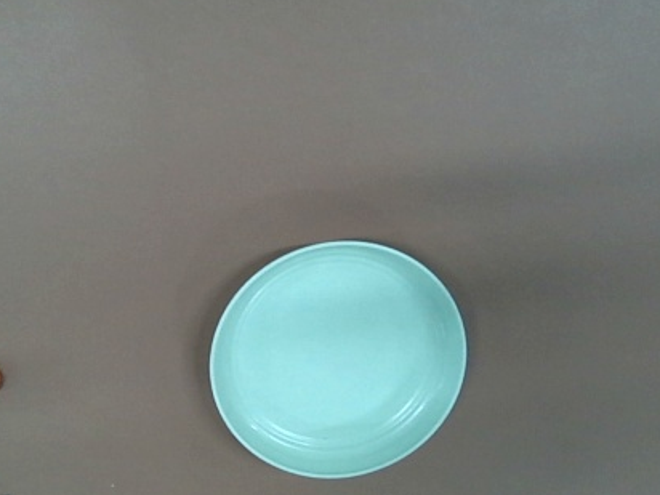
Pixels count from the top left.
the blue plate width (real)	0.20 m
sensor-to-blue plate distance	0.49 m
